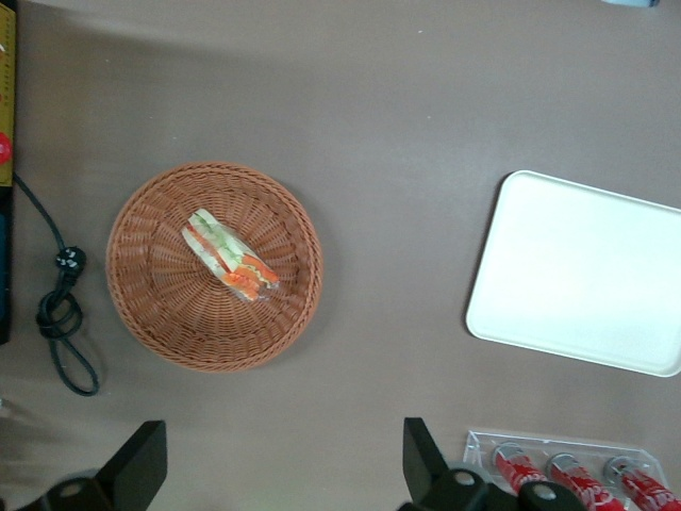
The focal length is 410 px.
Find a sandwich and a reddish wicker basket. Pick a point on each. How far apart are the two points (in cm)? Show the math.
Sandwich: pixel (231, 257), depth ≈ 54.0 cm
Reddish wicker basket: pixel (161, 318), depth ≈ 58.3 cm
Difference across the image ≈ 14.2 cm
Depth difference = 58.3 - 54.0 = 4.3 cm
Straight-line distance = sqrt(difference across the image^2 + depth difference^2) = sqrt(14.2^2 + 4.3^2) = 14.8 cm
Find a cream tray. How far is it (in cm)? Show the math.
Location: (586, 272)
Edges: (569, 357), (605, 191)
Span in the image = sqrt((605 - 569)^2 + (357 - 191)^2) = 170 px
Physical span ≈ 26.2 cm
Depth = focal length * physical span / span in the image = 410 * 26.2 / 170 = 63.2 cm
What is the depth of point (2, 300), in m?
0.567
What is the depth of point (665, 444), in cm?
66.8
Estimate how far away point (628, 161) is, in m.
0.623
